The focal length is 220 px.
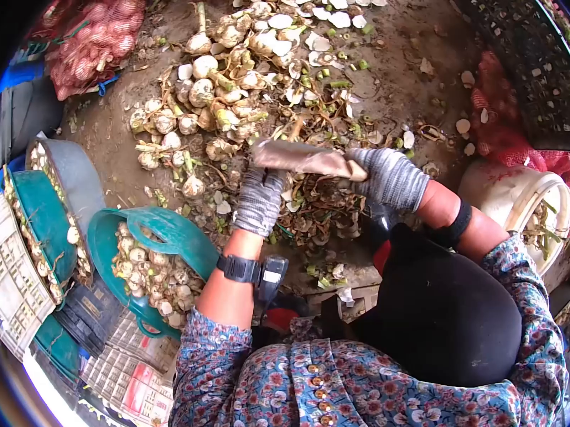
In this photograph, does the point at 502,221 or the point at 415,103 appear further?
the point at 415,103

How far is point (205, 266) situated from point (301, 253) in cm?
26.0

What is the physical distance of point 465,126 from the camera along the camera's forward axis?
13.75 inches

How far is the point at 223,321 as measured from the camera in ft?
0.907

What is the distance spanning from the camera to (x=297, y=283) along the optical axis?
25.24 inches

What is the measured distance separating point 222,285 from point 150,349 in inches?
33.34

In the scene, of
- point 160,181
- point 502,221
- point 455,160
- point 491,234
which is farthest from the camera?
point 160,181

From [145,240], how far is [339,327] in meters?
0.369

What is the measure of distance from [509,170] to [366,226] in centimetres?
36.9

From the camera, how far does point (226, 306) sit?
285 millimetres

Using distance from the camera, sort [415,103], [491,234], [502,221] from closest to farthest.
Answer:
[491,234], [502,221], [415,103]

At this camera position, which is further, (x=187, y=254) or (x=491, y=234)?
(x=187, y=254)

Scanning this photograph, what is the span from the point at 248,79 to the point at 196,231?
386 millimetres

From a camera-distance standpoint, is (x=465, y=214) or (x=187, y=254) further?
(x=187, y=254)

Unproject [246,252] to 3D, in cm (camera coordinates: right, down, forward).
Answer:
(-5.6, 5.6, 31.3)

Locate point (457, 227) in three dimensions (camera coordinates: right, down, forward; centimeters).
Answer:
(23.0, 1.8, 22.8)

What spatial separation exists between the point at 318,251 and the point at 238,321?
1.041 ft

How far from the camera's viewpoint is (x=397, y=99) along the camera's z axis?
0.374 m

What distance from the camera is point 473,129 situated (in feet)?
1.111

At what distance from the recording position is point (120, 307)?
82.1 centimetres

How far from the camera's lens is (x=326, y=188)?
0.431m

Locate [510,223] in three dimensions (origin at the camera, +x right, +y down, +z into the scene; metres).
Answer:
(0.384, 0.015, 0.223)

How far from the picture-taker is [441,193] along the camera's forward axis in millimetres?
245
